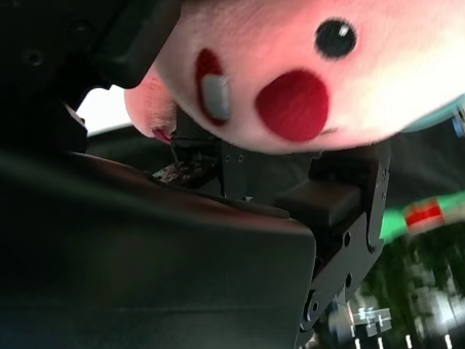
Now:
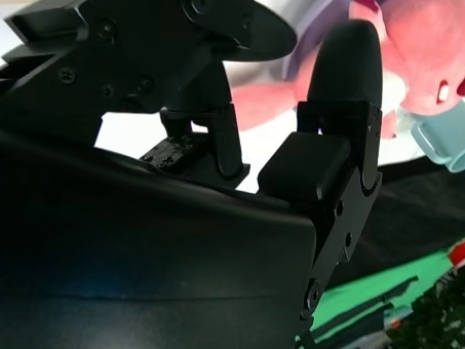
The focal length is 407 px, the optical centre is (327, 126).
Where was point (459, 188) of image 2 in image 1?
[436, 149]
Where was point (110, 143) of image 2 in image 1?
out of view
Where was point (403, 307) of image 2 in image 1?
hidden
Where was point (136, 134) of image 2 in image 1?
out of view
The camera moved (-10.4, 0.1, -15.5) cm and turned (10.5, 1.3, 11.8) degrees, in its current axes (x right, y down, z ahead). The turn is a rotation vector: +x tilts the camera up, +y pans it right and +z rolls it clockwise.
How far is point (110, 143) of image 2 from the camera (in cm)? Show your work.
Same point in image 1: out of view, so can't triangulate
Depth: about 35.1 cm
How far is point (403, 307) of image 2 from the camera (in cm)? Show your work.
Same point in image 1: hidden, so can't triangulate
Depth: about 118.5 cm
